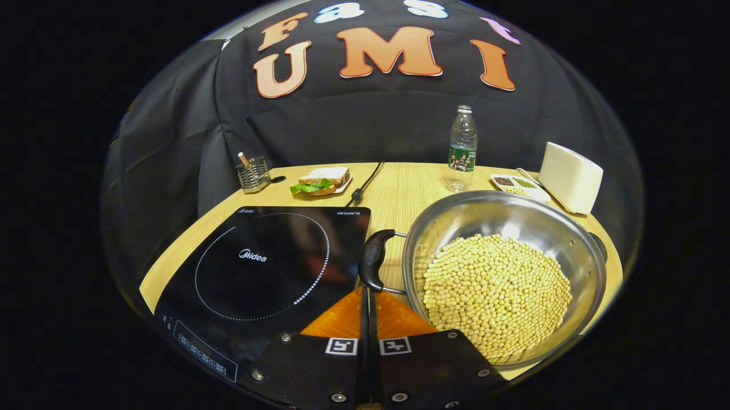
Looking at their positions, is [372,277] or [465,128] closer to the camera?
[372,277]

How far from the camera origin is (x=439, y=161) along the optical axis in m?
0.629

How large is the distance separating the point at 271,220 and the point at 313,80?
63.5 cm

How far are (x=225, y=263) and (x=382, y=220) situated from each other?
269 mm

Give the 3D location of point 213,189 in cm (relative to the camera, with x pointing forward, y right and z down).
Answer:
(65.2, -74.8, -11.1)

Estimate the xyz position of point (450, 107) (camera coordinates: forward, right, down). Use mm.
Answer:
(502, 299, -408)

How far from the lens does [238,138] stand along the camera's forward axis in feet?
2.304

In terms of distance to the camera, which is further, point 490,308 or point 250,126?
point 250,126

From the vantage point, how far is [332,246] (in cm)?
20.3

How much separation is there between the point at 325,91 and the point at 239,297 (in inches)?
28.64

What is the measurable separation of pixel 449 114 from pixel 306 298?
2.298 feet

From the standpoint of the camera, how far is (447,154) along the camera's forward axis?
60.7 cm

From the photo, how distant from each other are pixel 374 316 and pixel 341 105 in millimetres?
699

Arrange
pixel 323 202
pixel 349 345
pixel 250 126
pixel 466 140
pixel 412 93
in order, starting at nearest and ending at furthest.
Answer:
pixel 349 345 < pixel 466 140 < pixel 323 202 < pixel 412 93 < pixel 250 126

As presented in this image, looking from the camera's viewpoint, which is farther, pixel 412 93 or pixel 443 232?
pixel 412 93

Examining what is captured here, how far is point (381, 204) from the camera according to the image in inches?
14.90

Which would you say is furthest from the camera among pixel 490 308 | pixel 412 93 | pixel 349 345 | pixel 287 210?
pixel 412 93

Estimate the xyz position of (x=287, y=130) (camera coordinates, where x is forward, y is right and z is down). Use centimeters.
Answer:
(65.8, -33.3, -37.9)

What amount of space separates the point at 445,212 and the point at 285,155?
74.3 cm

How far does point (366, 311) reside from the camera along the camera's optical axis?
0.342ft

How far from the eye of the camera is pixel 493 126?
497 mm

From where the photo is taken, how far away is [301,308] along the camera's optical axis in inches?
5.15

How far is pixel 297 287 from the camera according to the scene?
0.151 metres
